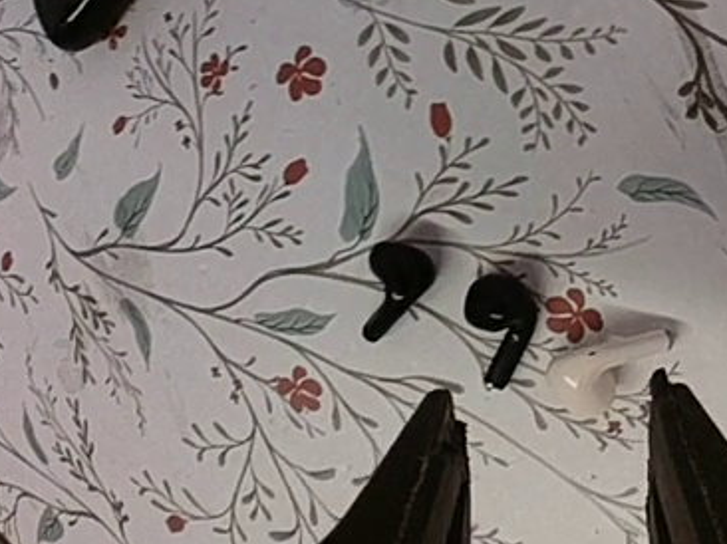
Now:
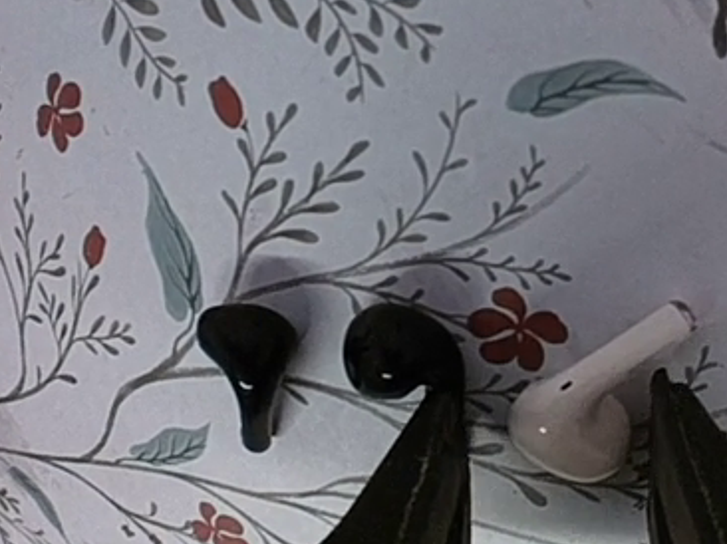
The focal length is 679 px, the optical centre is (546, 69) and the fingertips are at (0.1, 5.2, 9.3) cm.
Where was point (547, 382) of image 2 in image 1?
[579, 352]
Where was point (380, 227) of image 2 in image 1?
[515, 229]
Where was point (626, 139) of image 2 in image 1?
[677, 230]
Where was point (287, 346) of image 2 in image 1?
[428, 280]
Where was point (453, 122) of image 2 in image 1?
[583, 185]
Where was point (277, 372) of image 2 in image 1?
[417, 294]
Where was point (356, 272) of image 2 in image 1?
[489, 250]
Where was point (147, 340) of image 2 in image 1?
[313, 246]
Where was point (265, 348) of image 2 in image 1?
[416, 277]
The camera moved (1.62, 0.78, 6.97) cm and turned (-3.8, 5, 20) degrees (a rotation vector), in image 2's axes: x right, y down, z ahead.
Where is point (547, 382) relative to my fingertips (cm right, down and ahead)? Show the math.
In image 1: (579, 352)
Lens distortion: significant, but it mostly cancels in the depth
Corrected for the turn = (579, 352) rotated by (3.8, -5, -20) degrees = (605, 283)
Shift in y = 283 - 382 = -99 px
Pixels from centre = 283 - 69 = 214 px
Depth = (focal length * move down - pixels from centre * move ahead) / shift = (679 * 0.78 - 214 * 6.97) / (-99) = (529.62 - 1491.58) / (-99) = -961.96 / (-99) = 9.7 cm
Right of the camera ≈ 0.0 cm
Down from the camera ≈ 4.8 cm
From the fingertips = (right, down, depth) - fingertips = (0.0, 4.8, 9.7) - (0.1, 5.2, 9.3) = (-0.1, -0.4, 0.4) cm
Between the fingers? maybe
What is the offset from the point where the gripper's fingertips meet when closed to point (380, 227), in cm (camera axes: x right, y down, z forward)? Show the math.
In image 1: (515, 229)
Lens distortion: small
Corrected for the turn = (515, 229) rotated by (3.8, -5, -20) degrees = (506, 195)
Shift in x = 506 - 380 = 126 px
Pixels from centre = 506 - 546 = -40 px
Depth = (focal length * move right - pixels from centre * move ahead) / shift = (679 * 1.62 - (-40) * 6.97) / 126 = (1099.98 - (-278.8)) / 126 = 1378.78 / 126 = 10.9 cm
Right of the camera ≈ -2.8 cm
Down from the camera ≈ 2.7 cm
From the fingertips = (right, down, depth) - fingertips = (-2.8, 2.7, 10.9) - (0.1, 5.2, 9.3) = (-2.9, -2.5, 1.6) cm
Between the fingers? no
